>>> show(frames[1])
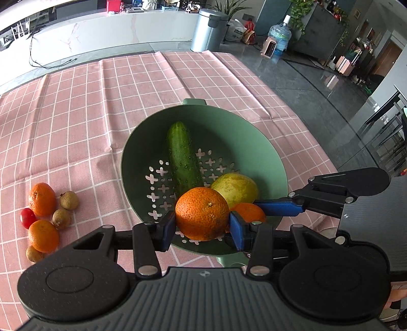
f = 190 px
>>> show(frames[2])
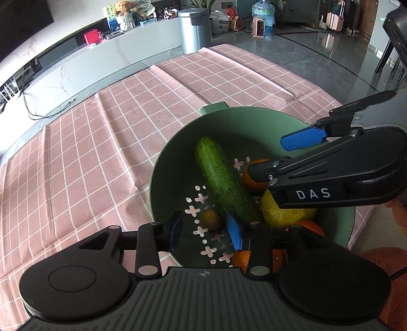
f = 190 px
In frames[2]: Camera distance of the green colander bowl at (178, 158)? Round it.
20 centimetres.
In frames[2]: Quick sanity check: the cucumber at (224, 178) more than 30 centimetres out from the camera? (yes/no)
No.
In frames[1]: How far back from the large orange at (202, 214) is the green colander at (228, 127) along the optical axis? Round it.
14 centimetres.
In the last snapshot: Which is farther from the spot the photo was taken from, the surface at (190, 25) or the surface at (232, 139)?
The surface at (190, 25).
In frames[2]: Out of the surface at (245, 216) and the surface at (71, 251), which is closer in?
The surface at (71, 251).
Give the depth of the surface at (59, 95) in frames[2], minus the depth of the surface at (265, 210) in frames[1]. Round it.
94 centimetres.
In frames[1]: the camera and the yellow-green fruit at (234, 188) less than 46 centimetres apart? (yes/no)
Yes.
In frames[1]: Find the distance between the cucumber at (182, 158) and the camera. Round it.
23 centimetres.
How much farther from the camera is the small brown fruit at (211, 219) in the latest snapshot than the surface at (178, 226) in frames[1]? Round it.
7 centimetres.
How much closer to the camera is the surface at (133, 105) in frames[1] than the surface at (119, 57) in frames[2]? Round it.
92 centimetres.
